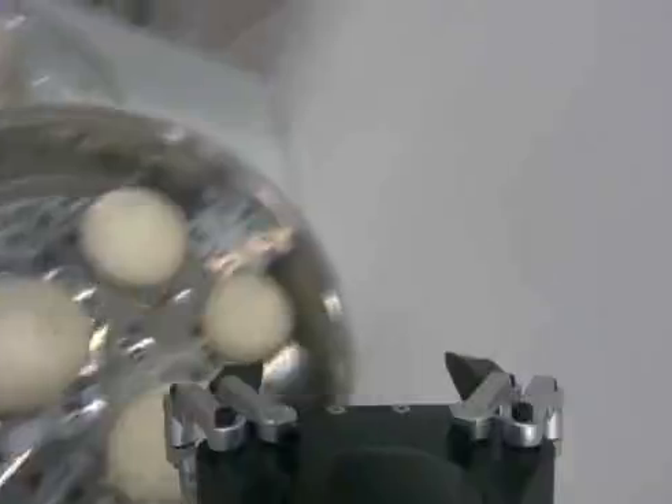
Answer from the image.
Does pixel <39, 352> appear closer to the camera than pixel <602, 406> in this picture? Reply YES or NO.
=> YES
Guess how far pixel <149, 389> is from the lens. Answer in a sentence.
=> It's about 0.307 m away.
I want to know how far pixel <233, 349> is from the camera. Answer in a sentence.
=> That's 0.337 m.
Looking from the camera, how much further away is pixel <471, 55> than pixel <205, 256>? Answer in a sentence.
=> My estimate is 0.130 m.
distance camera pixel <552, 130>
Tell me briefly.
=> Approximately 0.436 m.
